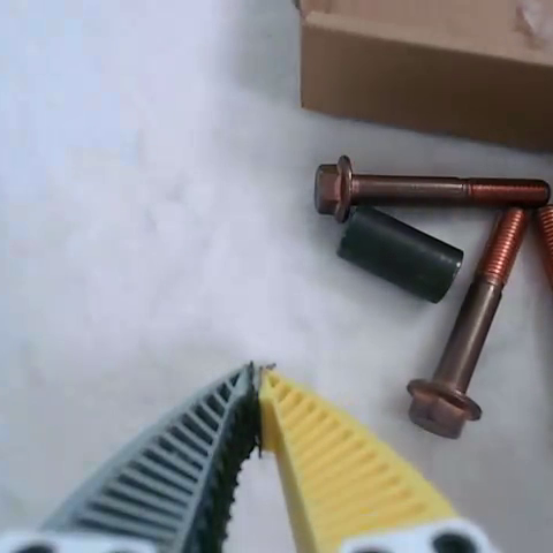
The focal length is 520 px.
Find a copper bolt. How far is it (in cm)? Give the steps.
Location: (340, 189)
Opposite edges: (315, 188), (548, 188)
Span in the image = 548 - 315 = 233 px
True span ~ 7.6 cm
Distance = focal length * true span / span in the image = 520 * 7.6 / 233 = 17.0 cm
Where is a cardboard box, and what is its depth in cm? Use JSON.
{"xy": [436, 66], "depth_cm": 15.1}
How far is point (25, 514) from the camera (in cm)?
14.5
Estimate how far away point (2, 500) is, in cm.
14.7
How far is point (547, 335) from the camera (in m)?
0.16
